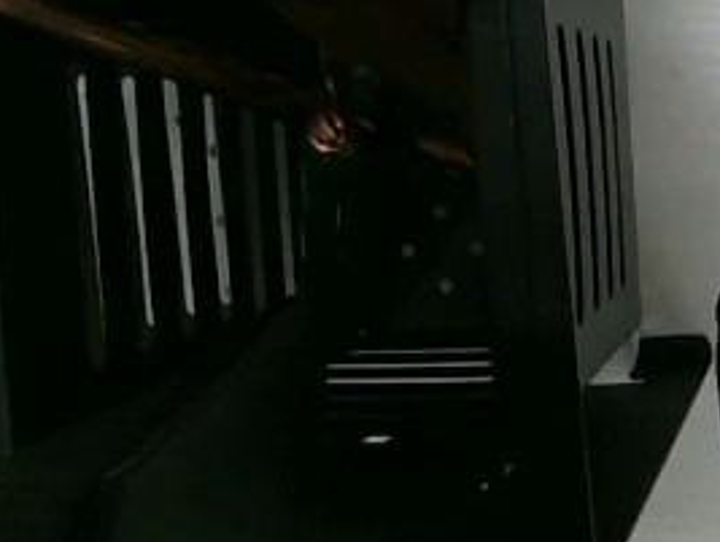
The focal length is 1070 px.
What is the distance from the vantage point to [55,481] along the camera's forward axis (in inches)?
3.58

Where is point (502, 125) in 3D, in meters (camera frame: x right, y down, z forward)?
(0.018, -0.018, 0.132)

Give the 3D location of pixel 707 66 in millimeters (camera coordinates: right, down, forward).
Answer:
(82, -49, 242)

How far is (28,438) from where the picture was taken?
17.8 centimetres

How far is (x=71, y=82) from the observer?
0.18 meters

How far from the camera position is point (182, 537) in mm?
98

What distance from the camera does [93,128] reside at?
186 millimetres

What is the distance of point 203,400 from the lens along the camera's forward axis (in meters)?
0.11

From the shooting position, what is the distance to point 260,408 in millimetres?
119

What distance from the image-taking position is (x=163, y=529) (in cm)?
9.3

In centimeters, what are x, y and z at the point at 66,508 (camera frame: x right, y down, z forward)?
(-2.1, 1.7, 8.4)

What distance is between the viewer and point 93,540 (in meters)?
0.08
